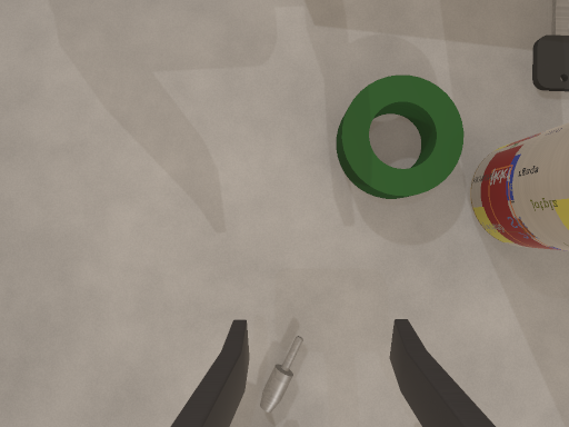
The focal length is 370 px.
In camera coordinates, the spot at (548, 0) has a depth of 19.4 cm.
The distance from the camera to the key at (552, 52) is 18.9 cm.
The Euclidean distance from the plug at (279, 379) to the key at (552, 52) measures 21.7 cm.
